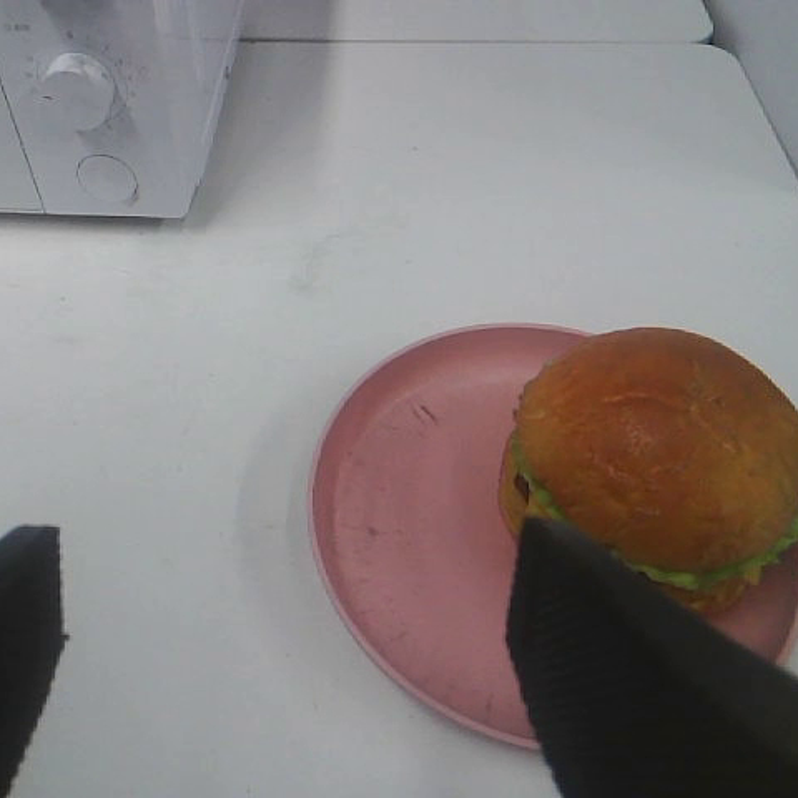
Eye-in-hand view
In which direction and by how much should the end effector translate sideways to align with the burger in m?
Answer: right 0.137 m
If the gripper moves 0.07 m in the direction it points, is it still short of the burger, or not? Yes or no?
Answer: yes
